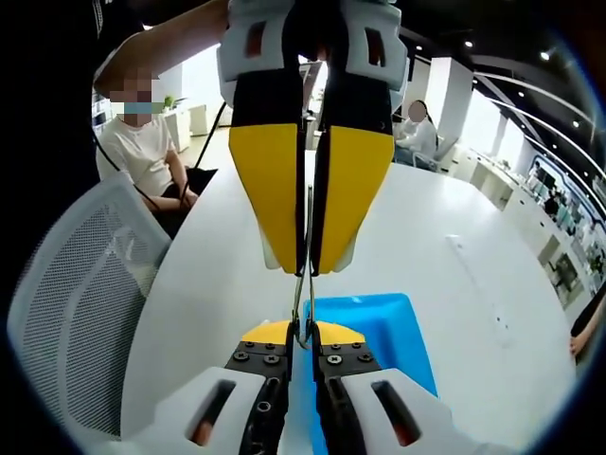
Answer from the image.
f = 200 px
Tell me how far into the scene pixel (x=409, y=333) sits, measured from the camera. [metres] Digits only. 0.179
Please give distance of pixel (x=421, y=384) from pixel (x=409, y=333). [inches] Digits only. 2.5
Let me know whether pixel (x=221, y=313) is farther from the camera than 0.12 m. Yes.
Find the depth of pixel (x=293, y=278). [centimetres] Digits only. 27.5
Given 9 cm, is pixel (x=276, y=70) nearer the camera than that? Yes.
